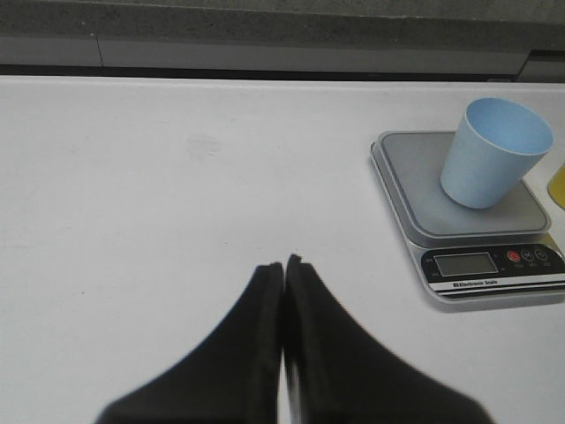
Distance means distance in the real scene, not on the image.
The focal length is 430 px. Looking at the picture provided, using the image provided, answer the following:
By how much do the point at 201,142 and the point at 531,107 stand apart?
1.516 ft

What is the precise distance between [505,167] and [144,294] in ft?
1.03

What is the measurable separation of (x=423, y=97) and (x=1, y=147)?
0.52m

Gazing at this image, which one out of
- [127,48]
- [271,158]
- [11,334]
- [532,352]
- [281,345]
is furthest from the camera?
[127,48]

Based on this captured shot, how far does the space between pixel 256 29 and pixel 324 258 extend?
295 millimetres

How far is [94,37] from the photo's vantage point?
1.681ft

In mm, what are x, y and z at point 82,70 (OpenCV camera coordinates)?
(-254, -154, 552)

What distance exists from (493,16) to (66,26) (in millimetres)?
529

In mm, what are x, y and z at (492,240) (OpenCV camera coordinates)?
(193, 45, 403)

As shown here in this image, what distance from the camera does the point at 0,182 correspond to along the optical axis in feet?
1.38

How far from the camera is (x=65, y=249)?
379 millimetres

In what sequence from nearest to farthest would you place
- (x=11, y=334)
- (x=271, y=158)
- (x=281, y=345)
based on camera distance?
(x=281, y=345)
(x=11, y=334)
(x=271, y=158)

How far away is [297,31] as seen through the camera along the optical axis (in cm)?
53.5

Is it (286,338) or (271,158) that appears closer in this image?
(286,338)

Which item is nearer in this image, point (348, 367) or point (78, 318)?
point (348, 367)

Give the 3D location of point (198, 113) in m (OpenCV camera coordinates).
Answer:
(-0.103, -0.095, 0.525)

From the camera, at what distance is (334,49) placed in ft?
1.88

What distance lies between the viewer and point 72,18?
489 millimetres

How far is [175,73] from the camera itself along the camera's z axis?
1.874ft

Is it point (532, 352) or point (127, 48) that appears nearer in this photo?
point (532, 352)

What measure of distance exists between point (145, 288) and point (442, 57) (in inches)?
19.77

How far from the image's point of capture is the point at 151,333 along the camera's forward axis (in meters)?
0.34

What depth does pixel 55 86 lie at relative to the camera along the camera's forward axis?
1.735 feet
